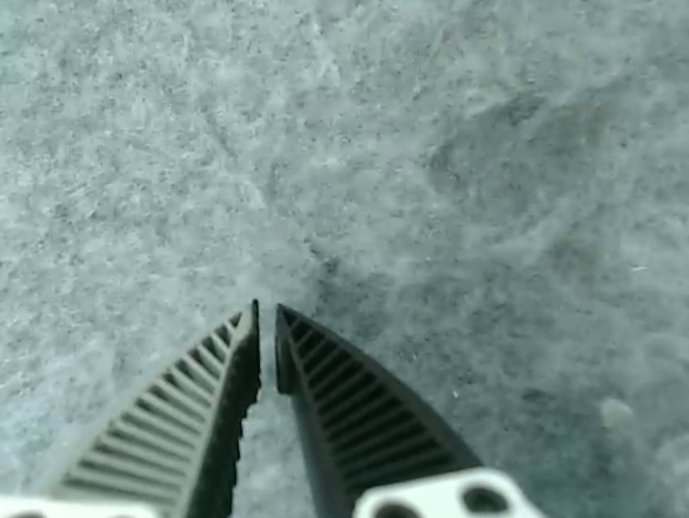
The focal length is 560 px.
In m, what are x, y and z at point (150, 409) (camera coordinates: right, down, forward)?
(-0.033, 0.026, 0.096)

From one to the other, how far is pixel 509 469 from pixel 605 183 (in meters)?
0.074

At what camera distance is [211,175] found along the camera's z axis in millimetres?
151

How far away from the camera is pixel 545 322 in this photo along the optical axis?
0.457 ft

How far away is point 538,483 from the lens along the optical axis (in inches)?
5.22

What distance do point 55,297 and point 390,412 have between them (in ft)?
0.331

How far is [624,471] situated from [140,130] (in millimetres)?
149

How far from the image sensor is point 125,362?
0.143m

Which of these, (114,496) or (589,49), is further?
(589,49)

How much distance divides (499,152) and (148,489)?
114mm

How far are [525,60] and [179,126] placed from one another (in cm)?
9.6

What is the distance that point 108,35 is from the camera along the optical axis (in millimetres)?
162

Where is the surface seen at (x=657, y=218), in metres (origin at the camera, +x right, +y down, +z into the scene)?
(0.077, -0.010, 0.143)

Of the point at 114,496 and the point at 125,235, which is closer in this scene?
the point at 114,496

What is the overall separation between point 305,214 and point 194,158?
0.035 meters

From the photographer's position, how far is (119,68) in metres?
0.160

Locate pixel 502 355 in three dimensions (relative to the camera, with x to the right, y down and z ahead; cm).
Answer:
(3.8, 2.3, 13.8)

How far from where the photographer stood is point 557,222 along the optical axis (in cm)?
14.4

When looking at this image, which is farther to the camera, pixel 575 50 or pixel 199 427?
pixel 575 50

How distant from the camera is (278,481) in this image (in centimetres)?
13.5

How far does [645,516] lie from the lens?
13.0cm
